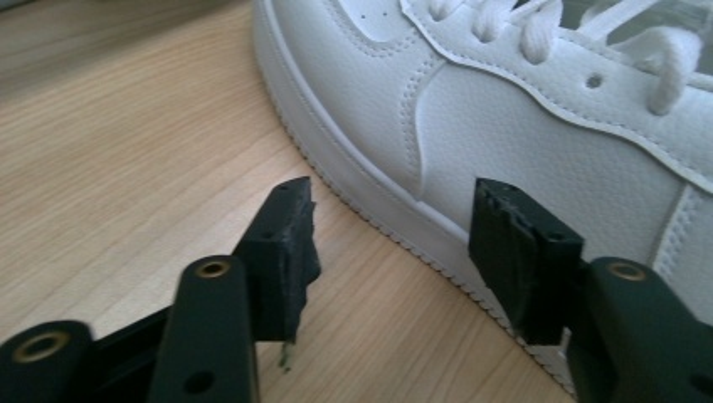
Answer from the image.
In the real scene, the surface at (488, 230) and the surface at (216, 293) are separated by 2.5 inches, point to point.
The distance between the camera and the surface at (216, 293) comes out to 2.5 inches.
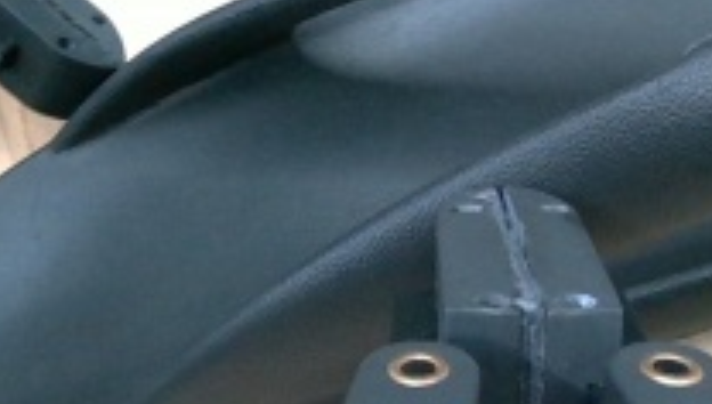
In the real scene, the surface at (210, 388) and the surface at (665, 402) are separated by 2.9 inches, point to point.
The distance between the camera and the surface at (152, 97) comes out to 7.0 inches.
